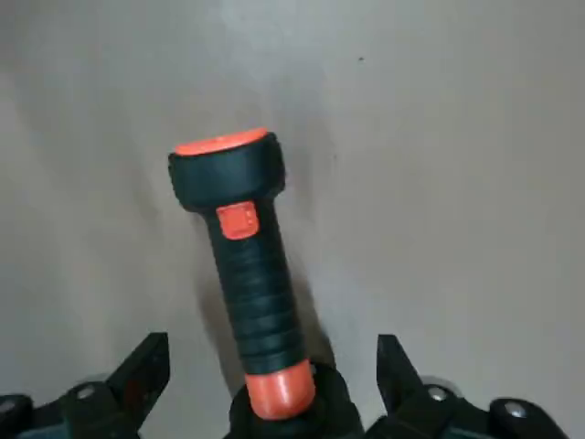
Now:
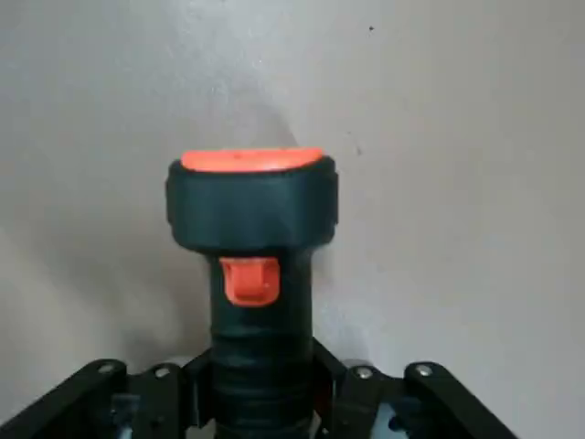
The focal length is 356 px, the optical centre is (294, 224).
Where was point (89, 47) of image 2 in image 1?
[130, 40]
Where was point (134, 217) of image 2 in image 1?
[146, 179]
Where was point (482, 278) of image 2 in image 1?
[418, 275]
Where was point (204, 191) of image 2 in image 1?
[202, 172]
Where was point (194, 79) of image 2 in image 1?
[210, 78]
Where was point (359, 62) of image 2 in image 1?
[344, 85]
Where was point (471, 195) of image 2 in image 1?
[419, 206]
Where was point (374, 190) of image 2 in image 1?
[340, 189]
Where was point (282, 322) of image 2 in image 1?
moved
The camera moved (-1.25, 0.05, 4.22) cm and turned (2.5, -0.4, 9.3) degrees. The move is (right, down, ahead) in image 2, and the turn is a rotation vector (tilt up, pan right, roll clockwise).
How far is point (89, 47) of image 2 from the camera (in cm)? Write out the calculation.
In image 1: (130, 40)
Lens distortion: small
With the camera's turn undone = (130, 40) rotated by (-2.5, 0.4, -9.3) degrees = (110, 88)
Disparity in y = 88 - 47 = 41 px
Pixels from centre = 88 - 224 = -136 px
Depth = (focal length * move down - pixels from centre * move ahead) / disparity = (356 * 0.05 - (-136) * 4.22) / 41 = (17.8 - (-573.92)) / 41 = 591.72 / 41 = 14.4 cm
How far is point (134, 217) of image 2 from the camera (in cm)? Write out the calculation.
In image 1: (146, 179)
Lens distortion: small
With the camera's turn undone = (146, 179) rotated by (-2.5, 0.4, -9.3) degrees = (145, 219)
Disparity in x = 145 - 134 = 11 px
Pixels from centre = 145 - 294 = -149 px
Depth = (focal length * move right - pixels from centre * move ahead) / disparity = (356 * (-1.25) - (-149) * 4.22) / 11 = (-445 - (-628.78)) / 11 = 183.78 / 11 = 16.7 cm
